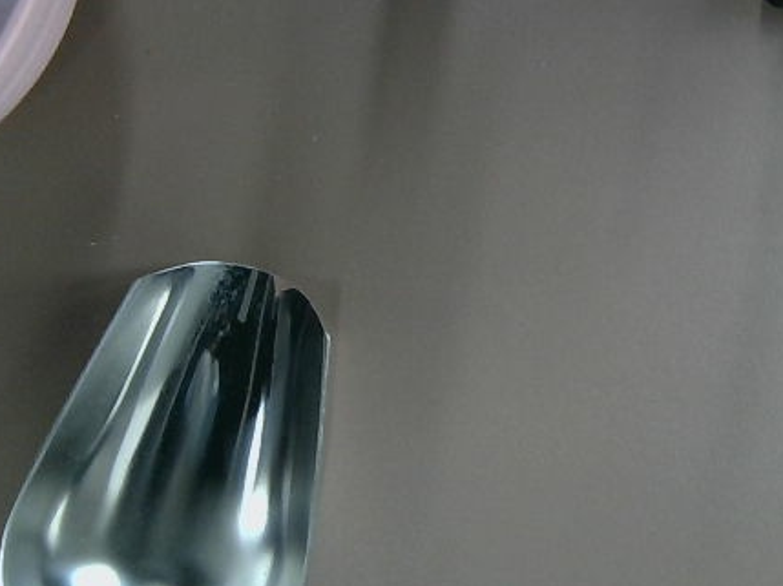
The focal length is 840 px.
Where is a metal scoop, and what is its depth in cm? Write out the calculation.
Pixel: (156, 544)
Opposite edges: (33, 468), (310, 499)
Span in the image = sqrt((310 - 33)^2 + (499 - 468)^2) = 279 px
Real span ≈ 9.1 cm
Depth = focal length * real span / span in the image = 840 * 9.1 / 279 = 27.4 cm
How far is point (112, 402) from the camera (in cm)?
28.5
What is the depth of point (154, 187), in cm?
30.6
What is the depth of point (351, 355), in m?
0.31
